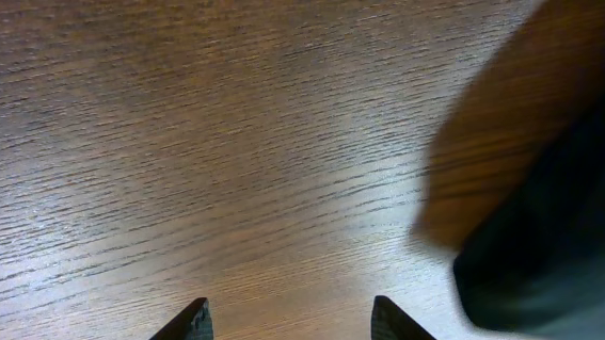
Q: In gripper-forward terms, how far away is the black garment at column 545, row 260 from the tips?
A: About 5.0 centimetres
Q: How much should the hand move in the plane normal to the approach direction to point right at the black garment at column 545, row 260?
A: 11.0 centimetres right; 2.0 centimetres down
